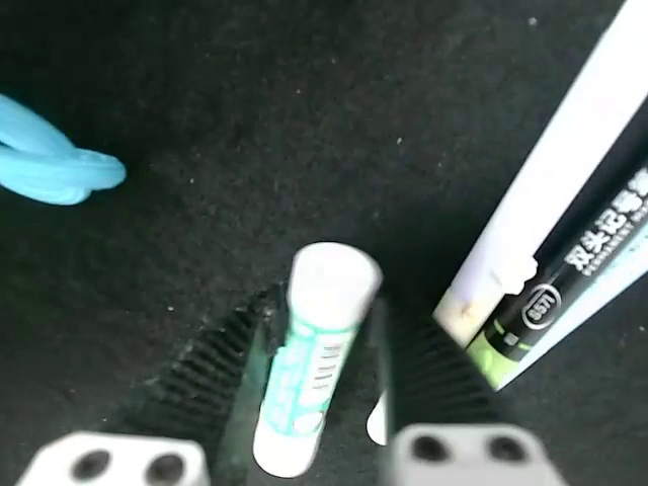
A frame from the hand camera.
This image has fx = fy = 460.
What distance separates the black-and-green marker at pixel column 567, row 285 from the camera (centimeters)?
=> 10.5 centimeters.
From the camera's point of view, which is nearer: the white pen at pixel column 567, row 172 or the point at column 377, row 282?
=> The white pen at pixel column 567, row 172.
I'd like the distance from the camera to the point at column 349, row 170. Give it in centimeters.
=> 11.1 centimeters.
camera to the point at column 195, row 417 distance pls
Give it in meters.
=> 0.086 meters.
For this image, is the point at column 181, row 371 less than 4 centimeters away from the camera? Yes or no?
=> No.
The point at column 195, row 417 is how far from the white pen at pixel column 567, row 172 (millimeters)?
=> 89 millimeters.
